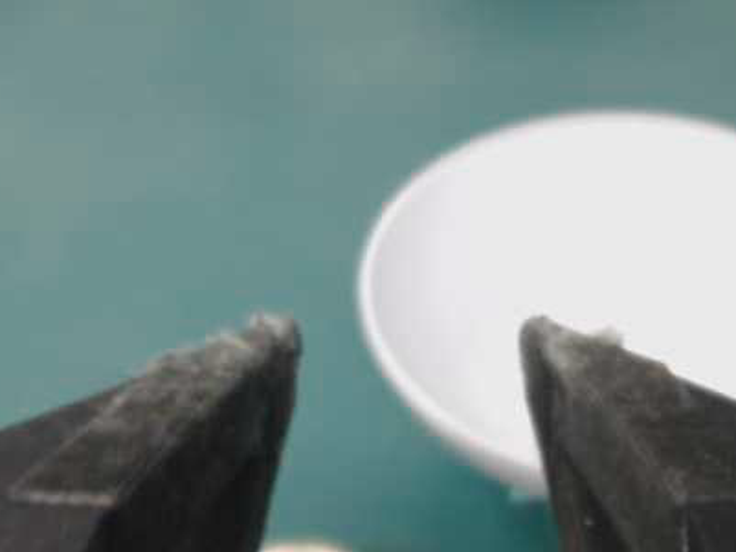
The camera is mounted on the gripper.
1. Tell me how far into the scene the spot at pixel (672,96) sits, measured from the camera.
517 mm
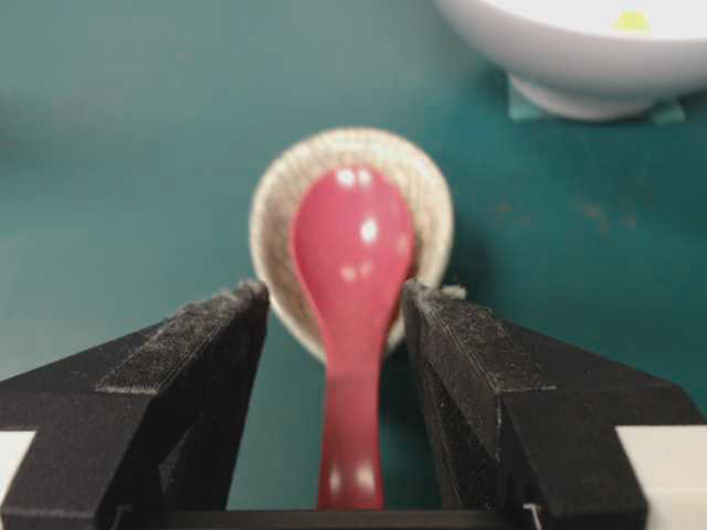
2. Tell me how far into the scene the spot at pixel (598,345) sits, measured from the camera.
218 mm
